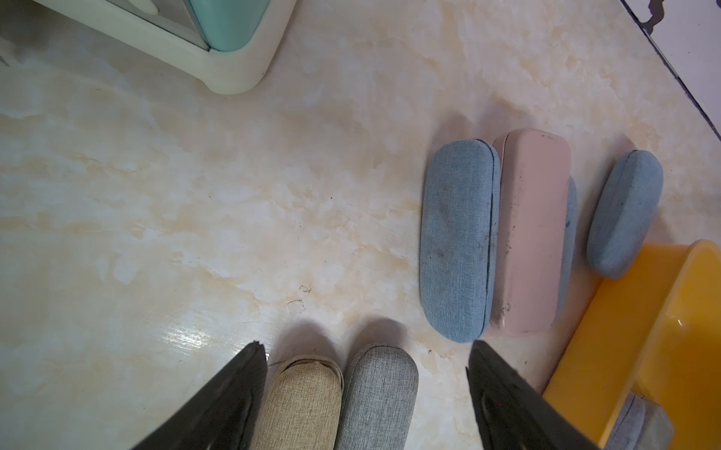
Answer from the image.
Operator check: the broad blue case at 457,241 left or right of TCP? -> right
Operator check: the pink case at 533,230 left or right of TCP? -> right
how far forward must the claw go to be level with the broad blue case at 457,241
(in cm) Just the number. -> 10.5
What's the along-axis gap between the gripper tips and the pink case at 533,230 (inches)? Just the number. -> 4.5
